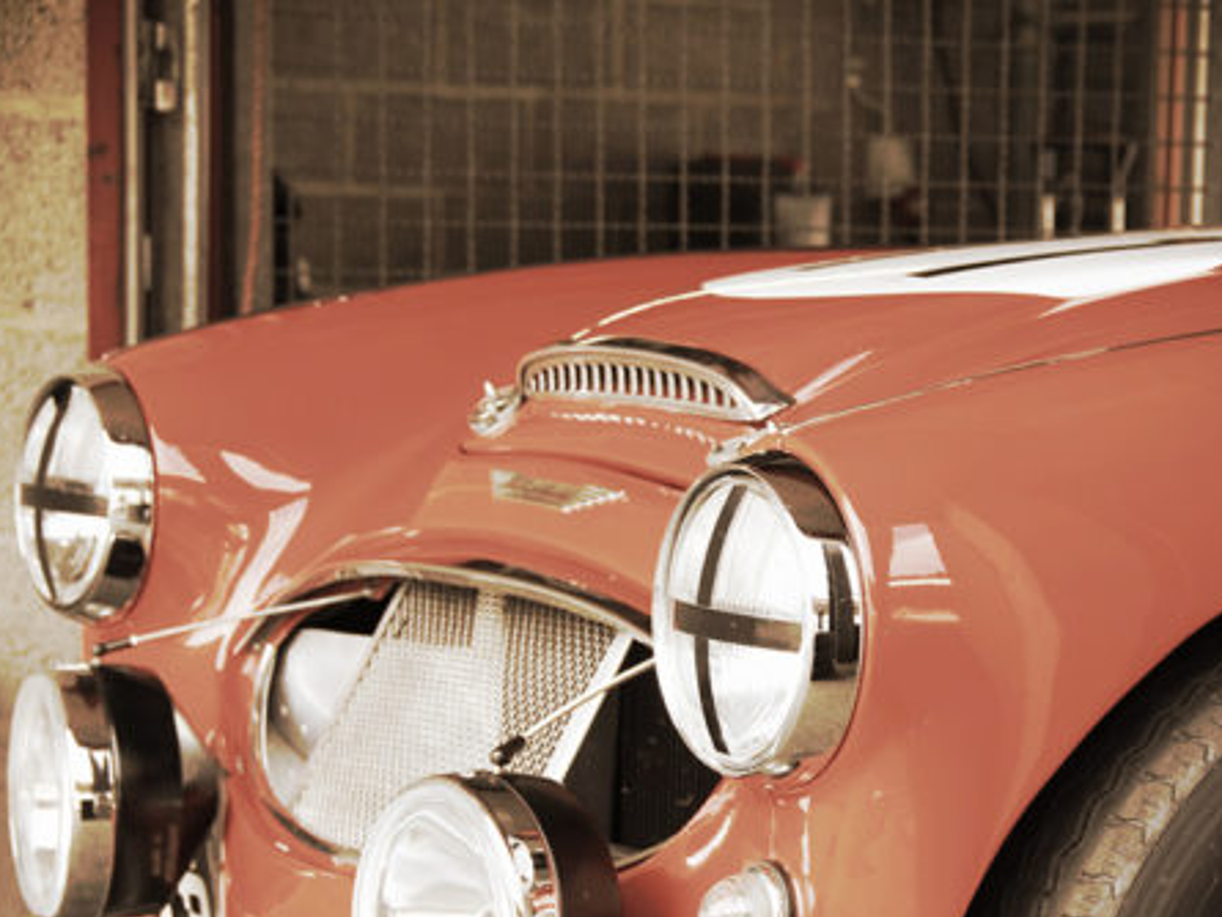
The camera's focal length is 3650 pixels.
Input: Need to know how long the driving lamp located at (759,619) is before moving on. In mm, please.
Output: Approx. 190 millimeters
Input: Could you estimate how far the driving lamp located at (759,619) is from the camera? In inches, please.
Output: Approx. 87.5 inches
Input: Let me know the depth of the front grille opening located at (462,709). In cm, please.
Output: Approx. 266.8 centimeters
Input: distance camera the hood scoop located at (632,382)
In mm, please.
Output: Approx. 2593 millimeters
